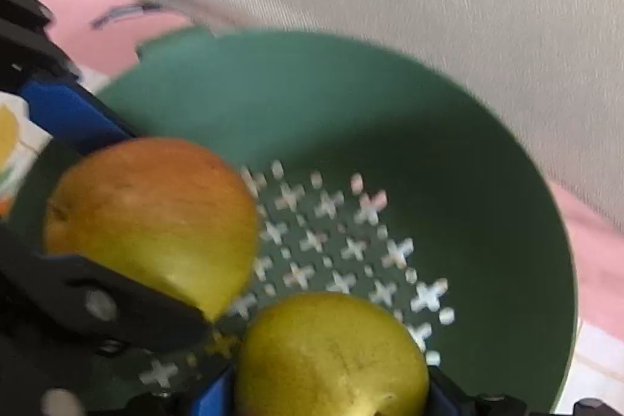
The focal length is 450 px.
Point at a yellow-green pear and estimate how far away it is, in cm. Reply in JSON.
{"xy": [332, 383], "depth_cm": 10.9}
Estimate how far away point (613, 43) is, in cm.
22.1
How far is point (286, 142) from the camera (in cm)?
21.6
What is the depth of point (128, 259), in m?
0.11
